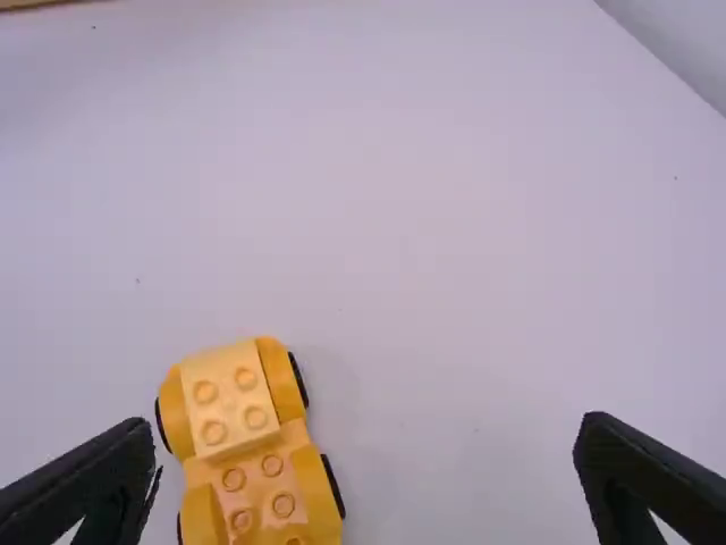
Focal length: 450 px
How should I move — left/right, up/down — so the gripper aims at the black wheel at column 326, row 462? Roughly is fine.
2 centimeters left, 7 centimeters down.

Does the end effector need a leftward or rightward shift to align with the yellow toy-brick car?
Left.

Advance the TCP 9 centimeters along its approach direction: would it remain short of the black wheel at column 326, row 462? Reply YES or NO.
NO.

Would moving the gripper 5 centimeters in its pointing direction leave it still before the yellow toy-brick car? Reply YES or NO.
YES.

